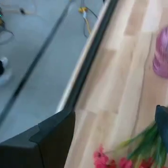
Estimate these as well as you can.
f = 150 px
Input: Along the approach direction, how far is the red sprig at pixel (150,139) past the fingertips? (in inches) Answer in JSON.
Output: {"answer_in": 4.7}
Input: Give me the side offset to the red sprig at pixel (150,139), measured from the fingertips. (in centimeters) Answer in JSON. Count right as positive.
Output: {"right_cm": 7.4}
